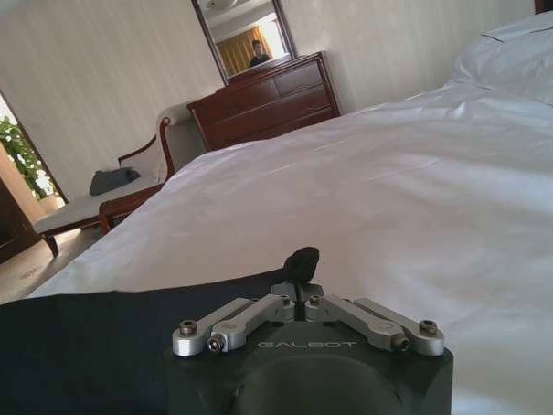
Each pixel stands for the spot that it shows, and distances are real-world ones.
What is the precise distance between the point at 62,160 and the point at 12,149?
116.7cm

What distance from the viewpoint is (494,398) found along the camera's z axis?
22.3 cm

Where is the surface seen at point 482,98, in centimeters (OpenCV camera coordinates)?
(45.9, -24.4, 79.1)

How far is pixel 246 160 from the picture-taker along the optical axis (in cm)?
112.7

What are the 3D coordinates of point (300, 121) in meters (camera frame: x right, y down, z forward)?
(0.187, -0.676, 2.808)

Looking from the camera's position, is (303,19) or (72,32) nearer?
(303,19)

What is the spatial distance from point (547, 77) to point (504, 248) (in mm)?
482

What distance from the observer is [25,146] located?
4.42 m

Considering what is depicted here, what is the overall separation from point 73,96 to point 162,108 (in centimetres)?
94.5

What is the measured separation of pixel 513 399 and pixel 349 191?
39.3cm

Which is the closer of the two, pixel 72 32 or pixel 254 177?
pixel 254 177

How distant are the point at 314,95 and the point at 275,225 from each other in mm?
2331

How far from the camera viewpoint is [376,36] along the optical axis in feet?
9.48

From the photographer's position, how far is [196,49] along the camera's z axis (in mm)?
3169

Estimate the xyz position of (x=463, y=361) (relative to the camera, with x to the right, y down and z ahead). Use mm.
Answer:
(134, 111, 254)

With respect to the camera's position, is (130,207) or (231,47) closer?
(130,207)

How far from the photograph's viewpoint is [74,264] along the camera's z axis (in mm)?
816

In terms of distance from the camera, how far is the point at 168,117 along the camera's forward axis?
8.894 feet

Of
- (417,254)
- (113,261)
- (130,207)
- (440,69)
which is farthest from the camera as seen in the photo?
(440,69)

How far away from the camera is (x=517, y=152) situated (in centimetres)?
49.2

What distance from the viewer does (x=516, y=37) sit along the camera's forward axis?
88.8 cm

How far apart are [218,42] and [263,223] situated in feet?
9.55

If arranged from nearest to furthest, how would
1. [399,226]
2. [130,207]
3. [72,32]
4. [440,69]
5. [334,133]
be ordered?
[399,226], [334,133], [130,207], [440,69], [72,32]
